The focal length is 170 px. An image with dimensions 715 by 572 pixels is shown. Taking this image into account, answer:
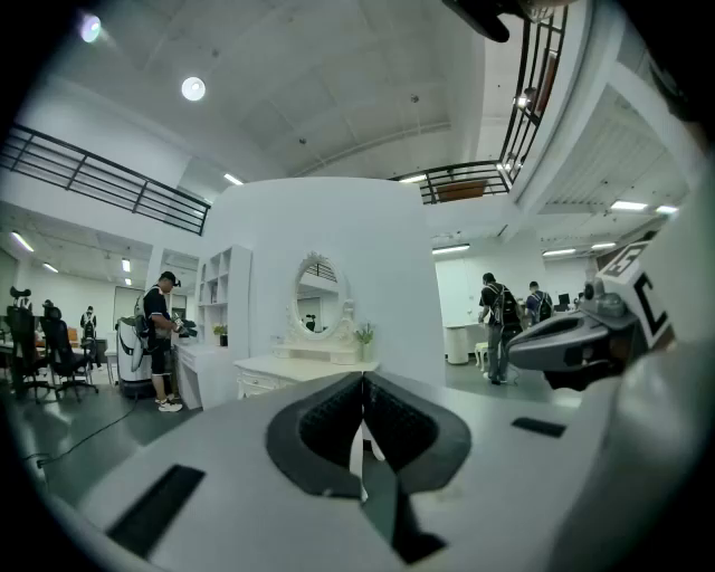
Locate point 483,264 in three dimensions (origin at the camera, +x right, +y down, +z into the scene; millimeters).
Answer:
(2753, -502, 3219)

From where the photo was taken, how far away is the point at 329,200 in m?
1.467

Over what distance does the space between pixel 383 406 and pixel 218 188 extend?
19.910 feet

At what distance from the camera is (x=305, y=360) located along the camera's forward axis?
1.133 metres

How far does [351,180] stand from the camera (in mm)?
1421

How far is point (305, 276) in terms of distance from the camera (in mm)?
1411

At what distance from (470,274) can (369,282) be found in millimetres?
3201

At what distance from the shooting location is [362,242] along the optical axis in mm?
1249

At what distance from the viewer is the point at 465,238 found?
3279 mm

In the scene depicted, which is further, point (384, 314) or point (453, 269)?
point (453, 269)

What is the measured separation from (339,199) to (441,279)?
299.5 cm

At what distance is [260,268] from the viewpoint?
1.696 meters

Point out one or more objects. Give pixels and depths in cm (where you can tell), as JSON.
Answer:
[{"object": "counter", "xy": [458, 343], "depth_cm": 282.1}, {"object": "oval mirror", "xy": [317, 297]}, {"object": "table", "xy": [305, 366], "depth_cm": 96.8}]

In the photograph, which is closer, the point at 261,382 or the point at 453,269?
the point at 261,382

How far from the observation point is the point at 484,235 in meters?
3.127

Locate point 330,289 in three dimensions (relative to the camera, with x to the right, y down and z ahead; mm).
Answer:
(-226, 25, 1302)

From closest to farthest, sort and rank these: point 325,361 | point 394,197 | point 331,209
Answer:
point 325,361, point 394,197, point 331,209

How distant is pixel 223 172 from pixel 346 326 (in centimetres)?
525.6
